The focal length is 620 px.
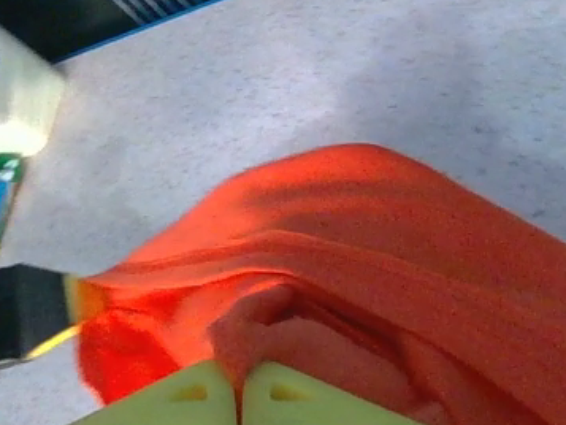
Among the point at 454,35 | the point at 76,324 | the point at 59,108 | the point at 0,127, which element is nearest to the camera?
the point at 76,324

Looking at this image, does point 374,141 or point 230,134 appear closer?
point 374,141

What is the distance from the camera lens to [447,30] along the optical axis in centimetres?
47.7

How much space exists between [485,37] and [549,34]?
4.3 centimetres

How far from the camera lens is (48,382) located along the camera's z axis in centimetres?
56.4

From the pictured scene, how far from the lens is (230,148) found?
55.5 centimetres

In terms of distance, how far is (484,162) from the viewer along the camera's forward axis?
421 mm

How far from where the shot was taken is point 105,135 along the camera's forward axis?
0.67 metres

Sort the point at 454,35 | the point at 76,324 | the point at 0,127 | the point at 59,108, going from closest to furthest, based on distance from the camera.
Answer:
1. the point at 76,324
2. the point at 454,35
3. the point at 0,127
4. the point at 59,108

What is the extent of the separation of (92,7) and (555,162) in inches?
21.85

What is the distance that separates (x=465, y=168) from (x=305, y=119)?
0.485 ft

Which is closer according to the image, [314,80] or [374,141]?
[374,141]

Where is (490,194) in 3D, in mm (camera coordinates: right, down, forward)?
(133, -12, 410)

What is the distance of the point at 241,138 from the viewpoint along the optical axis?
552 mm

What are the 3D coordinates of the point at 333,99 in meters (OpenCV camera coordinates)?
(0.041, -0.094, 0.511)

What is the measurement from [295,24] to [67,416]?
0.41 m

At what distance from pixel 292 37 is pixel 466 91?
18.7 cm

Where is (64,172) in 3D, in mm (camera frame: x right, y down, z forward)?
(-248, -46, 686)

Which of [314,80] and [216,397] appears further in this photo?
[314,80]

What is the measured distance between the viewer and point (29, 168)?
2.397ft

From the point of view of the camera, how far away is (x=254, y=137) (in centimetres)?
54.4

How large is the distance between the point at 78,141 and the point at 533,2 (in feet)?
1.60

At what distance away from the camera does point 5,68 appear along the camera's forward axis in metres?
0.68
